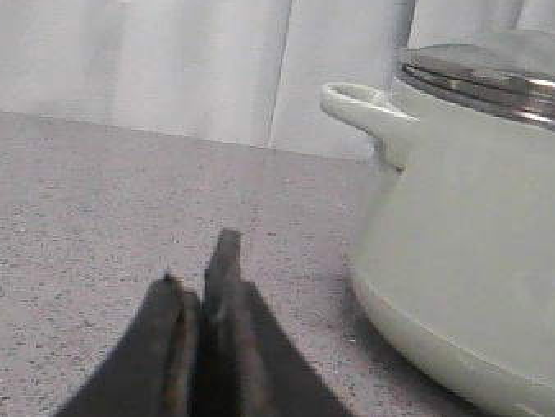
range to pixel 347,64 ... 77.8 centimetres
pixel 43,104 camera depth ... 77.3 centimetres
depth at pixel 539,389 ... 32.3 centimetres
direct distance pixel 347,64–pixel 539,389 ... 50.1 centimetres
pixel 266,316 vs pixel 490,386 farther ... pixel 490,386
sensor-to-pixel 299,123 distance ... 79.6 centimetres
